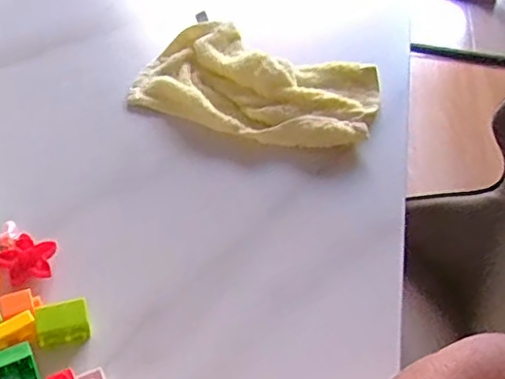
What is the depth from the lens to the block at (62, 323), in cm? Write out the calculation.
Edges: (35, 327), (89, 318)
Physical size across the view ≈ 3.4 cm
Size in pixels = √((89 - 35)² + (327 - 318)²) = 55 px
Focal length ≈ 620 px
Distance = focal length · physical size / size in pixels = 620 · 3.4 / 55 = 38.3 cm
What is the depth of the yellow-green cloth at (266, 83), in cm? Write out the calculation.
Edges: (156, 58), (373, 120)
Physical size across the view ≈ 20.8 cm
Size in pixels = √((373 - 156)² + (120 - 58)²) = 226 px
Distance = focal length · physical size / size in pixels = 620 · 20.8 / 226 = 57.1 cm
